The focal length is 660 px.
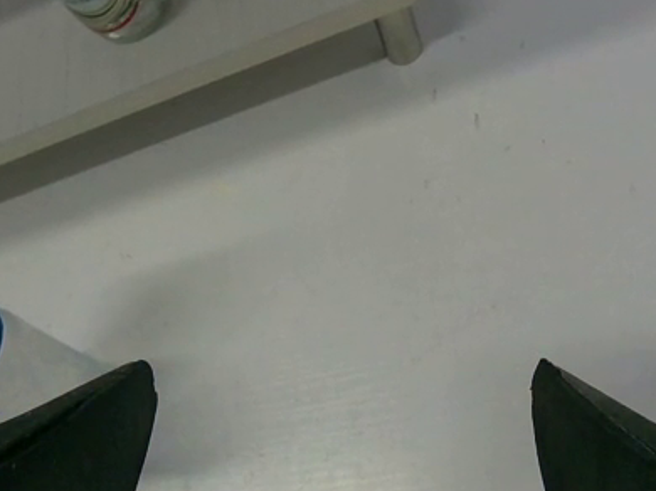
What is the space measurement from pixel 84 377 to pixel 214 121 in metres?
0.199

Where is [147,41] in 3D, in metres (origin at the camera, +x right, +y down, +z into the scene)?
(-0.114, -0.129, 0.436)

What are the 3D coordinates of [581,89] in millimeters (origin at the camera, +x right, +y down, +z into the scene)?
(148, -90, 385)

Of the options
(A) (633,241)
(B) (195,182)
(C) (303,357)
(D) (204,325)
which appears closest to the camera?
(A) (633,241)

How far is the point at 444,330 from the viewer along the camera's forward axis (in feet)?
1.126

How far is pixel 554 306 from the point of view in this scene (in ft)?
1.079

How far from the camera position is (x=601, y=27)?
40.2 centimetres

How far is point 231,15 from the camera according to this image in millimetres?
419

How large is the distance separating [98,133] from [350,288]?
0.830ft

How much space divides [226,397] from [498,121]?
22.6 cm

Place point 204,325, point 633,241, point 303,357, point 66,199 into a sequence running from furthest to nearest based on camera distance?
point 66,199, point 204,325, point 303,357, point 633,241

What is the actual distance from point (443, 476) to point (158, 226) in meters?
0.250

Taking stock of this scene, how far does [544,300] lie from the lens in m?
0.333

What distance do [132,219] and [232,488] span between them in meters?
0.203

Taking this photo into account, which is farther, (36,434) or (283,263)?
(283,263)

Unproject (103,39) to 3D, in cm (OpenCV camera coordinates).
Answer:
(-14.7, -13.4, 45.2)

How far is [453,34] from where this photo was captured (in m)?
0.439

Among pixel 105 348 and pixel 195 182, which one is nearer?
pixel 105 348

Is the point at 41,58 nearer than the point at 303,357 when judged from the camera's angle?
No

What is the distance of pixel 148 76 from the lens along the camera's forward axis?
41.9cm

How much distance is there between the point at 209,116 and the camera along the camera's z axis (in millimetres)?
478

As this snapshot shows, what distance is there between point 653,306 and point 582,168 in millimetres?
89

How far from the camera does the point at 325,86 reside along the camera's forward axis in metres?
0.455
